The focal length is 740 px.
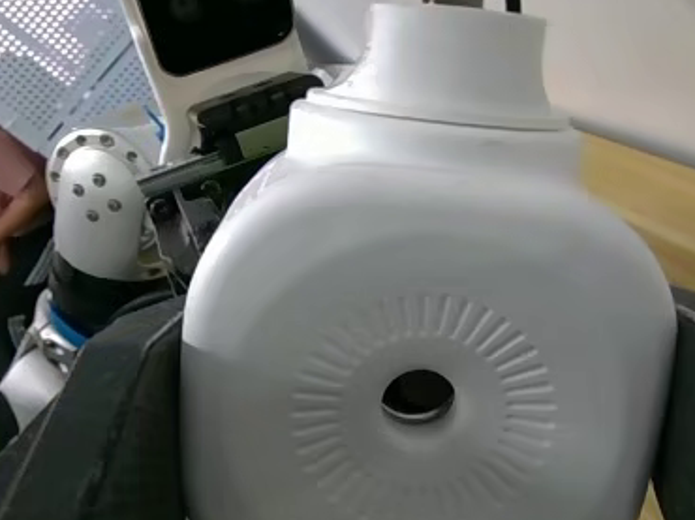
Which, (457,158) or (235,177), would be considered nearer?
(457,158)

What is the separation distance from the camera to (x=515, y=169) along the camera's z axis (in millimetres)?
83

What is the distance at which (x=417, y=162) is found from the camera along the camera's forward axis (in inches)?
3.22

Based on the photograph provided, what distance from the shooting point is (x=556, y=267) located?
0.08 metres

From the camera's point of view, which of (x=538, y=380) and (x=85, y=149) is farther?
(x=85, y=149)

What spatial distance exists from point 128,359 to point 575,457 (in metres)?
0.05

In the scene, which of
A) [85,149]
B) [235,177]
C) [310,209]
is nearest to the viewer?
[310,209]

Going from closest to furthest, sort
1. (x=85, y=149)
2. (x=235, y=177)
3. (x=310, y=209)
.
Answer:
(x=310, y=209) < (x=235, y=177) < (x=85, y=149)

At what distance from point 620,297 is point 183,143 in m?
0.17

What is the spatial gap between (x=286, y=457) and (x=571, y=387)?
33mm

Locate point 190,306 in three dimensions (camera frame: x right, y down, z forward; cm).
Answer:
(-1.8, 0.5, 8.4)

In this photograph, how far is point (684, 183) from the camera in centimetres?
47.8

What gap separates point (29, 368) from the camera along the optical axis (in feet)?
1.18

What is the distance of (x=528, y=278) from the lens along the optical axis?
7.9 cm

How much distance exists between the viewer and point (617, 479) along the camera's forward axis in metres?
0.09

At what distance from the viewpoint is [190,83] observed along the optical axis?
211 mm

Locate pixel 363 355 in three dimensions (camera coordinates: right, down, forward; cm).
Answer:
(0.2, 1.1, 8.2)

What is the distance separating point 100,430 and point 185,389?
0.061 feet

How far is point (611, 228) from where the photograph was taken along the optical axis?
8.1 cm

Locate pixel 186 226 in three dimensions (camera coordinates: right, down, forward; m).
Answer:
(-0.047, -0.010, 0.216)

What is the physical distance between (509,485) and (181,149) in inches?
6.47

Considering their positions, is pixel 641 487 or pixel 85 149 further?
pixel 85 149

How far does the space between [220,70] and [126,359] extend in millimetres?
149
